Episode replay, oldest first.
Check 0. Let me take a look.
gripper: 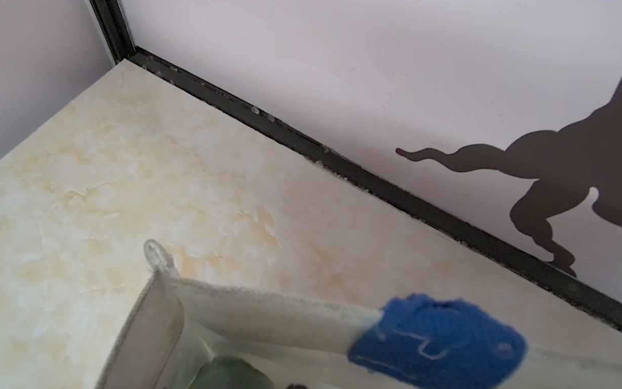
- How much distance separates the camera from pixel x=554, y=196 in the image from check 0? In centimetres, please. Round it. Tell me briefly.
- I'd say 38 centimeters.
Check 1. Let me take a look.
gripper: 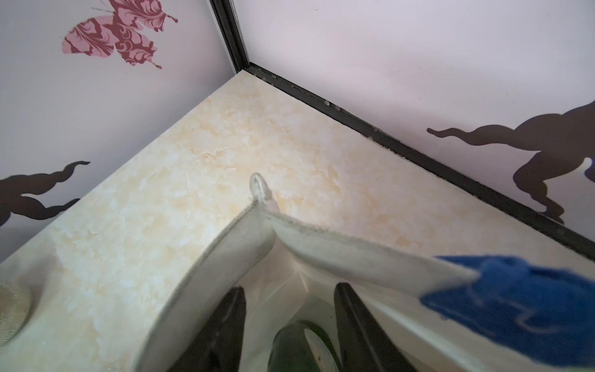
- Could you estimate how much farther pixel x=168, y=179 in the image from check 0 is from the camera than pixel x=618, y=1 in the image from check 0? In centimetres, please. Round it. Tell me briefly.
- Just about 12 centimeters.
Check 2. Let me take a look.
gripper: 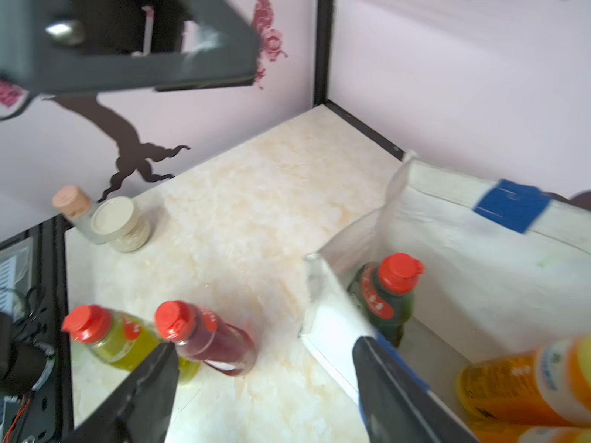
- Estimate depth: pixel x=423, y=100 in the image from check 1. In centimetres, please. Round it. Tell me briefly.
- Approximately 31 centimeters.
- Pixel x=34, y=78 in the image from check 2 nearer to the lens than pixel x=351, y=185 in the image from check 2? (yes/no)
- yes
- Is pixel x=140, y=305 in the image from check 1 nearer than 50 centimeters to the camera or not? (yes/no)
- yes
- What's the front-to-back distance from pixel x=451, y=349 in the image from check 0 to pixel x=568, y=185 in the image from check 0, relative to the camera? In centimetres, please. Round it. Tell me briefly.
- By about 26 centimeters.
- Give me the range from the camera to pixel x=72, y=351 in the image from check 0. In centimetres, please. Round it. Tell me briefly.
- The depth is 28 centimeters.
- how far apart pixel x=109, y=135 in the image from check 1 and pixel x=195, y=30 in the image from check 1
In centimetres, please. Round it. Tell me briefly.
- Looks like 27 centimeters.
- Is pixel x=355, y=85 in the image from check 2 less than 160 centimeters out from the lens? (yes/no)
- yes
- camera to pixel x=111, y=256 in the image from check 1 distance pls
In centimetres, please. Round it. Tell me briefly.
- Its depth is about 33 centimeters.
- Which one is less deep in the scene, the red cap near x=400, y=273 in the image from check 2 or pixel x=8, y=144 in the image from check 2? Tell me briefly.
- The red cap near x=400, y=273 in the image from check 2 is the nearer one.
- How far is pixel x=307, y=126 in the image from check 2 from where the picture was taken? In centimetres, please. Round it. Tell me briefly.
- The camera is 65 centimeters from pixel x=307, y=126 in the image from check 2.
